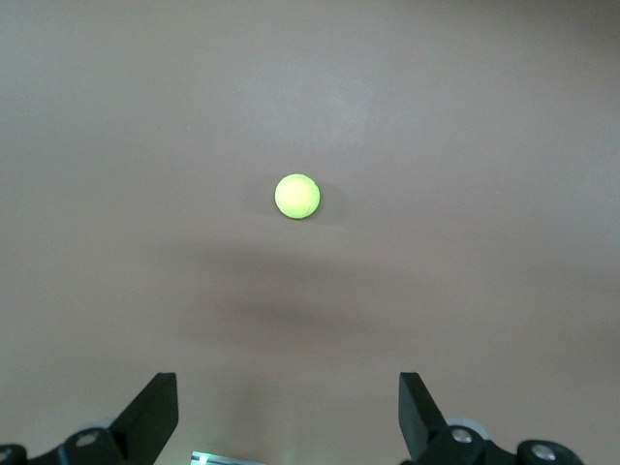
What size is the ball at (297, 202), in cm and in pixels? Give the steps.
Real size: about 6.8 cm
Edge pixels: (297, 173), (297, 219)
Size in pixels = 219 - 173 = 46 px
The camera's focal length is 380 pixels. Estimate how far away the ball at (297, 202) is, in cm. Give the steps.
Distance from the camera = focal length * real size / size in pixels = 380 * 6.8 / 46 = 56.2 cm
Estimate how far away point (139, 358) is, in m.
0.64
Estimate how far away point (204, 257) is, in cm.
60.5
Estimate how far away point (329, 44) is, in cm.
54.5
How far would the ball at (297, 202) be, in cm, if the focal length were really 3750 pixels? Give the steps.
Distance from the camera = focal length * real size / size in pixels = 3750 * 6.8 / 46 = 554.3 cm
